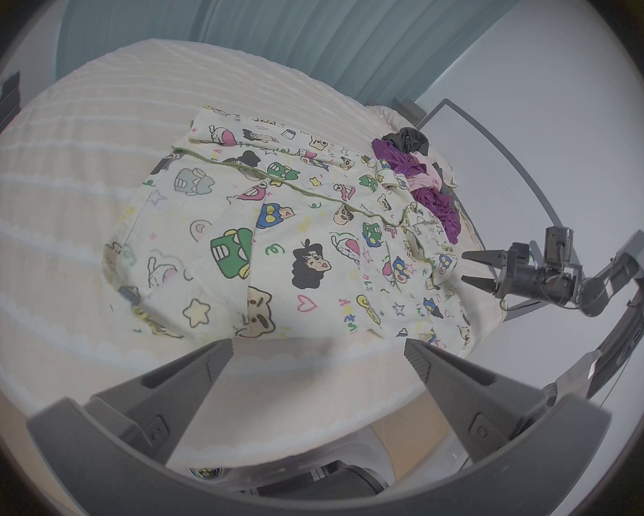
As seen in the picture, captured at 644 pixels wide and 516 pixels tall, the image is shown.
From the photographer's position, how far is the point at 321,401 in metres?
0.15

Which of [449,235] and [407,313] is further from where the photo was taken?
[449,235]

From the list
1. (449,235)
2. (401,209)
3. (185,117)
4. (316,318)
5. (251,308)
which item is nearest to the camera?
(251,308)

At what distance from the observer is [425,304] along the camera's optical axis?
29.0 cm

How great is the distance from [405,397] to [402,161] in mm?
611

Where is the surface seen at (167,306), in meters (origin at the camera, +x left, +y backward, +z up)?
(0.123, -0.115, -0.039)

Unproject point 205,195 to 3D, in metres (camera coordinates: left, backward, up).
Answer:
(0.128, -0.174, 0.068)

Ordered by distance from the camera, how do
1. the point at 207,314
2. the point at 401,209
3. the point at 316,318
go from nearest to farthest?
the point at 207,314, the point at 316,318, the point at 401,209

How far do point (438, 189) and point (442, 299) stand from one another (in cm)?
40.4

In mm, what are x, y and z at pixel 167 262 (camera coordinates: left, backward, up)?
(132, -127, -4)

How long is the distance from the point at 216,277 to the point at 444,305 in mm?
386

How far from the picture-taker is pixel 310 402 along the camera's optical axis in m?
0.14

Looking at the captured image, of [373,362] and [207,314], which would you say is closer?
[207,314]

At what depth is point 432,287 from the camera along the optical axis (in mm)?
334

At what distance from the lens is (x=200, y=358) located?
68 millimetres

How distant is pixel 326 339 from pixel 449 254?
0.42m

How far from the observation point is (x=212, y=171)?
191 millimetres

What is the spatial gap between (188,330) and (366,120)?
38.85 inches

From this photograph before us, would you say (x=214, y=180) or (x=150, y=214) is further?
(x=214, y=180)

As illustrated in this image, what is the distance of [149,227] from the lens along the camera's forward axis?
0.420 feet

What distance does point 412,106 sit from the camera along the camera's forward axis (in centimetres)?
121.7

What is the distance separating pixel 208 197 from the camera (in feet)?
0.57

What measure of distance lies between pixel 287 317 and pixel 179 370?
114 mm
